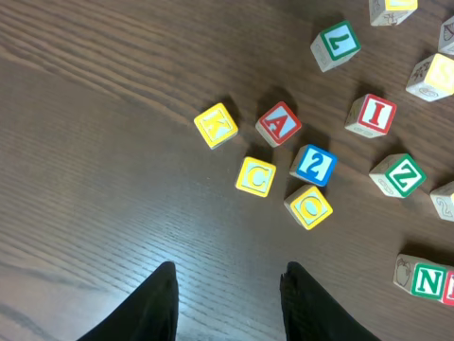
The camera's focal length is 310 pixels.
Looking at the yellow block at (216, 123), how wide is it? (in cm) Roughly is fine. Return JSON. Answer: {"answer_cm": 3}
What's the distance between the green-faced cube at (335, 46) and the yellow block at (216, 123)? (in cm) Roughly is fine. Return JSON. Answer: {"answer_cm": 13}
